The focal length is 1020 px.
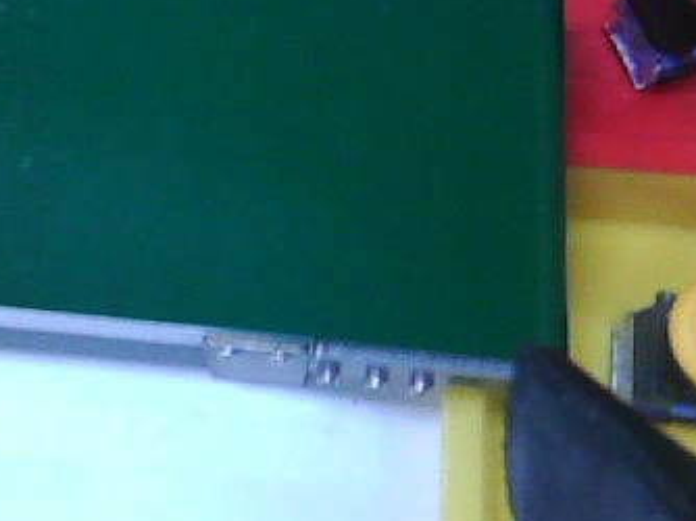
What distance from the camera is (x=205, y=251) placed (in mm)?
323

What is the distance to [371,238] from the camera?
12.96 inches

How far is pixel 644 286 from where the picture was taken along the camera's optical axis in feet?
1.32

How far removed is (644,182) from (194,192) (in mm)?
168

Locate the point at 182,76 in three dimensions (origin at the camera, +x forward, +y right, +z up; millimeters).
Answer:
(338, -55, 62)

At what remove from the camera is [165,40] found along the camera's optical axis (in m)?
0.34

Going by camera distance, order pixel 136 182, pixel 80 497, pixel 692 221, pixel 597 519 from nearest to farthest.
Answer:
1. pixel 597 519
2. pixel 136 182
3. pixel 80 497
4. pixel 692 221

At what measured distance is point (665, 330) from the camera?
343 millimetres

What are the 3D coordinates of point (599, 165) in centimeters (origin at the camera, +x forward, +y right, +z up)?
(38.2, 9.0, 3.5)

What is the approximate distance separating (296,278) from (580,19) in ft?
0.62

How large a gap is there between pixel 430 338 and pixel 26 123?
148 millimetres

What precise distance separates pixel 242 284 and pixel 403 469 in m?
0.10

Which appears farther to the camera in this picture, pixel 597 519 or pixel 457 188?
pixel 457 188

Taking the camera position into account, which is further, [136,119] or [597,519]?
[136,119]

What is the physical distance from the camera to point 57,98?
0.33 metres

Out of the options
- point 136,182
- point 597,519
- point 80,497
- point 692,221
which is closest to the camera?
point 597,519

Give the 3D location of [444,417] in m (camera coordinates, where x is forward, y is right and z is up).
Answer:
(0.357, 0.032, -0.052)

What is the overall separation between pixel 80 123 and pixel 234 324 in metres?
0.09

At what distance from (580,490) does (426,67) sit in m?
0.26

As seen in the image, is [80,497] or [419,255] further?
[80,497]

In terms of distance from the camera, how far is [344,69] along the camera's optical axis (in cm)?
34.4

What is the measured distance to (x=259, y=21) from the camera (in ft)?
1.13

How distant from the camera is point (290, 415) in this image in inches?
15.01
